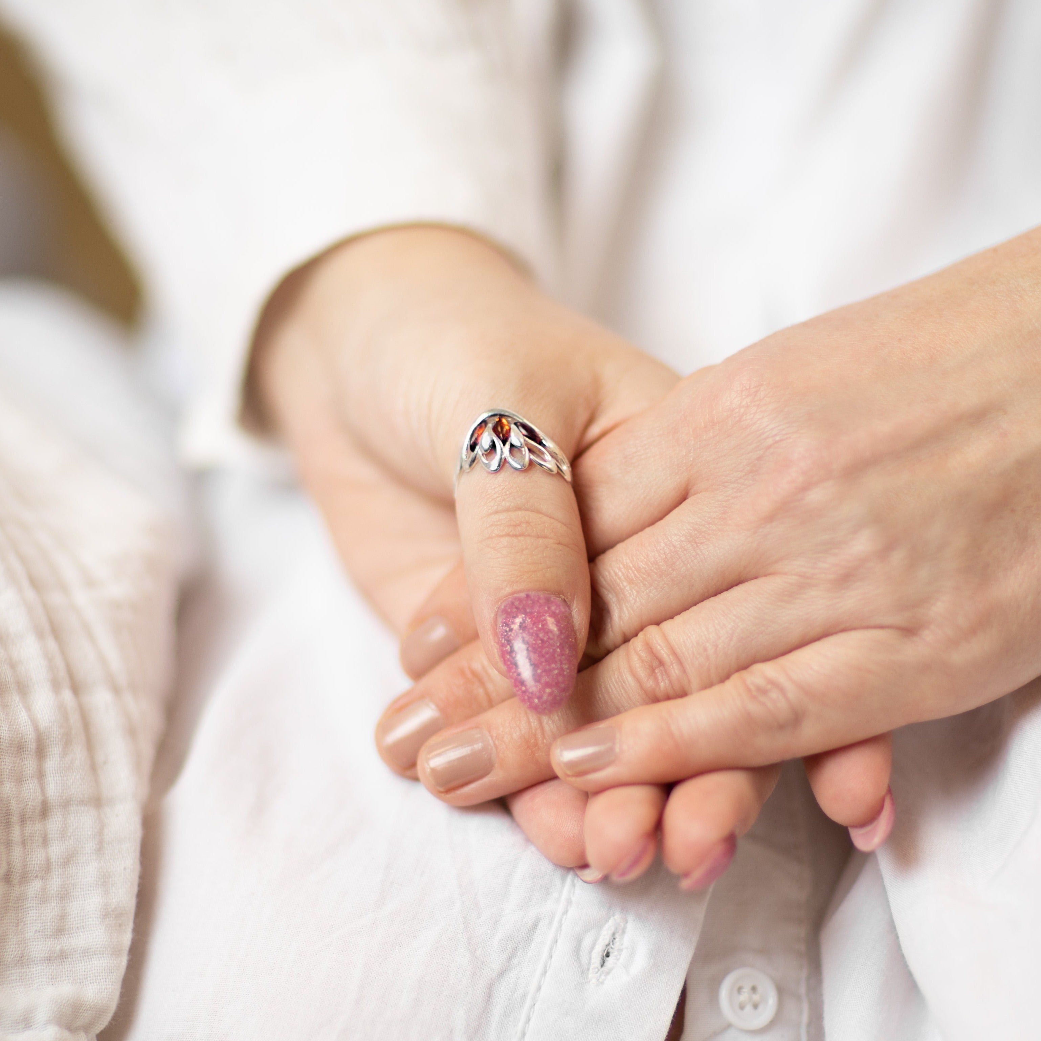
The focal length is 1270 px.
Find the depth of the silver ring. Reply in plain English. 24.0 cm.
Please, the length of the silver ring? Reply in plain English. Probably 2.0 cm.
